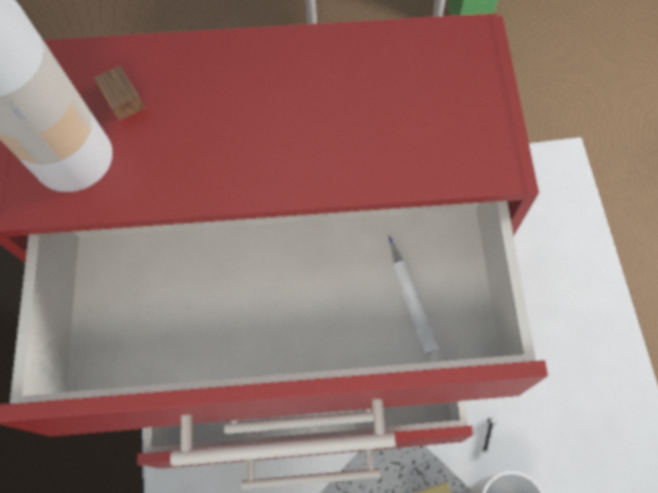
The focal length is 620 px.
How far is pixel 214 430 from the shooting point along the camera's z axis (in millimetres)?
805

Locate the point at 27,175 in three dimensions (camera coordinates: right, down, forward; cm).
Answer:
(-23.1, -5.4, 49.5)

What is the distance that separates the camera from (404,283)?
0.540 m

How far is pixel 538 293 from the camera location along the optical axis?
3.212ft

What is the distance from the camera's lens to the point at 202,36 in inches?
21.37

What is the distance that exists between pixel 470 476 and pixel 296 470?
25.1 centimetres

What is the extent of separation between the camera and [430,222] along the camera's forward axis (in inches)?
22.63

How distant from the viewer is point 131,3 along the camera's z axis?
2.335 metres

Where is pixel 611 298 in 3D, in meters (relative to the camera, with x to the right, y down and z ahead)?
(0.452, 0.082, 0.971)

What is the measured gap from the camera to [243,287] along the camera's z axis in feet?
1.827

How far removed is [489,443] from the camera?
2.903 ft

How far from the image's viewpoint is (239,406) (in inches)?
17.79

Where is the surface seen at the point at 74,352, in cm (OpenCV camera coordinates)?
(-21.6, 9.1, 54.0)
